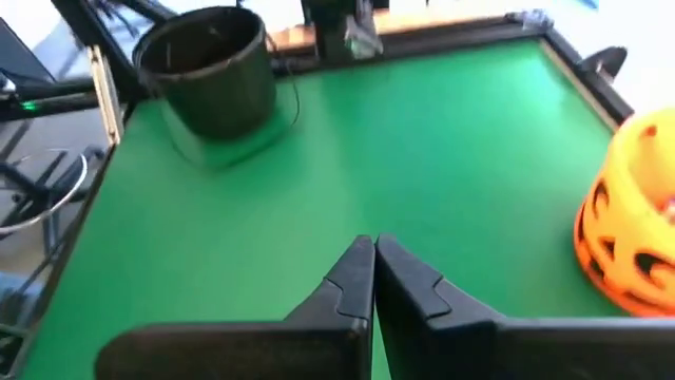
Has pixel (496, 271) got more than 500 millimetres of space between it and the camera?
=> Nope
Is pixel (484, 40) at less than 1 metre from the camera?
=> Yep
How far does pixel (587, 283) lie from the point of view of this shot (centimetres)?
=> 33.6 centimetres
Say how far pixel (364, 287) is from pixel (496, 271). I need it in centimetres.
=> 33.1 centimetres
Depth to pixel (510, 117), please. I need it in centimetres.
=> 48.6 centimetres
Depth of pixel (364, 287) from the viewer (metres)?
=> 0.068 metres
